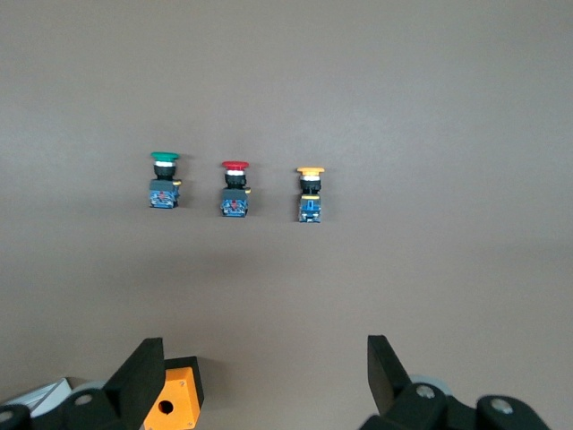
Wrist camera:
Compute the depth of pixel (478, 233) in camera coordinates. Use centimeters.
52.5
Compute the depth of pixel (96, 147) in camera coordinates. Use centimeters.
50.4
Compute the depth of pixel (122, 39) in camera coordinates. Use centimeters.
48.3
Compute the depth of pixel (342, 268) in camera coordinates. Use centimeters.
53.2
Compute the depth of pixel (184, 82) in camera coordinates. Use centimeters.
49.2
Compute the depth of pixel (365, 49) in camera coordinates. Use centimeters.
48.7
